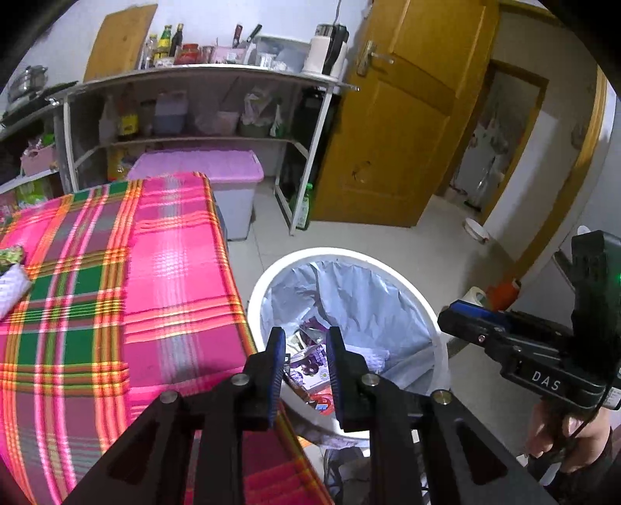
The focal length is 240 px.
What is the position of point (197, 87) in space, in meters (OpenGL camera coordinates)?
(-0.538, 0.899, -0.809)

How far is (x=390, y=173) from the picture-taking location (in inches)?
46.45

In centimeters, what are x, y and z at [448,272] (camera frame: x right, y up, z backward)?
(87.9, -0.3, -131.1)

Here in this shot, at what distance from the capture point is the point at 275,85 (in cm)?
78.4

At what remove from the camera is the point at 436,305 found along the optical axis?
1.059 metres

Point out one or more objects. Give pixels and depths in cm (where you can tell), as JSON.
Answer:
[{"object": "white packet", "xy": [12, 289]}, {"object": "green wrapper", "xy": [11, 256]}, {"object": "plaid worktop", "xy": [163, 280], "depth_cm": 19.2}]

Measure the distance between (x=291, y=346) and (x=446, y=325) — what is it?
263mm

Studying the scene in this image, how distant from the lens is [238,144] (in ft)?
3.302

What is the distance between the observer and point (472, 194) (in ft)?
8.880

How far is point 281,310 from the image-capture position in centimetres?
33.1

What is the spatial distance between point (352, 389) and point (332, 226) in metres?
1.255

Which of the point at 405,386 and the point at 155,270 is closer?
the point at 155,270

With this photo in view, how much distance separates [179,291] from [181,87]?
1157 millimetres

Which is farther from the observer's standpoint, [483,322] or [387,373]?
[387,373]

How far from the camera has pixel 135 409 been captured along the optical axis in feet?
0.359

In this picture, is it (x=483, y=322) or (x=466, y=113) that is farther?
(x=466, y=113)

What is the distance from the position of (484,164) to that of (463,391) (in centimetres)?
316.4

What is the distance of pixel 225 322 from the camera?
18.2 centimetres
